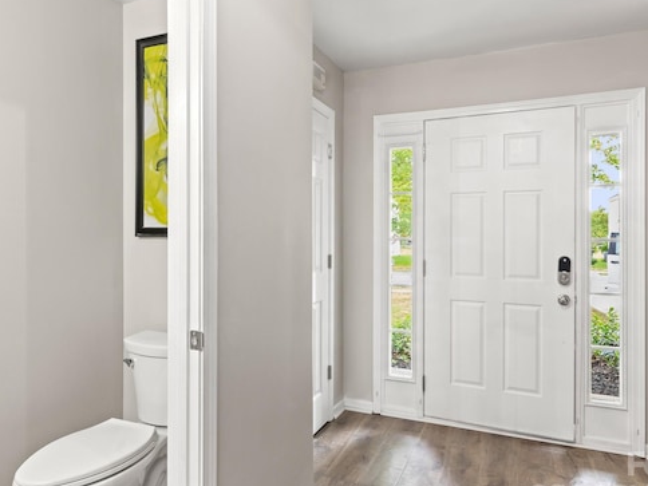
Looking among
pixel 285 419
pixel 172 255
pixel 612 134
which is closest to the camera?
pixel 172 255

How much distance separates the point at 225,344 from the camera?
1523mm

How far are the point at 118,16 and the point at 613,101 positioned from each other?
2800 millimetres

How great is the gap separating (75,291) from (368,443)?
6.02 ft

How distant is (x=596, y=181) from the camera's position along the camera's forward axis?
8.89 feet

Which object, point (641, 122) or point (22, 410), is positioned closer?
point (22, 410)

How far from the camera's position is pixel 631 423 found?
2608 mm

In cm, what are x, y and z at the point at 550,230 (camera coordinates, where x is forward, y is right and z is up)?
(279, 139, 7)

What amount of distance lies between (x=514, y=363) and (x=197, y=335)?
220 centimetres

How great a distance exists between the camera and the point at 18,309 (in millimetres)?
2045

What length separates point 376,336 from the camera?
127 inches

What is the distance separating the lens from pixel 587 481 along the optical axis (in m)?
2.34

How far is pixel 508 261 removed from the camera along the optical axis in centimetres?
290

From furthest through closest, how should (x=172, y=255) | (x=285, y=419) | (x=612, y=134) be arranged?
(x=612, y=134) → (x=285, y=419) → (x=172, y=255)

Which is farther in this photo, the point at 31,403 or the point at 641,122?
the point at 641,122

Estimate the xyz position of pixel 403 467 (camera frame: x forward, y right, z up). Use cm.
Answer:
(249, 43, -121)

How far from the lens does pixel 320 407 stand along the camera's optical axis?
2993mm

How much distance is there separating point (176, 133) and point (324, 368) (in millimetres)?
2031

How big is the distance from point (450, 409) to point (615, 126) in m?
2.02

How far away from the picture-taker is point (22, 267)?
2.06 m

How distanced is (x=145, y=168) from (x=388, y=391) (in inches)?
84.2

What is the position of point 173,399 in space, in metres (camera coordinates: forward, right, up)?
(1.46, -0.47, -0.49)

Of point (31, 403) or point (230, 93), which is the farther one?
point (31, 403)
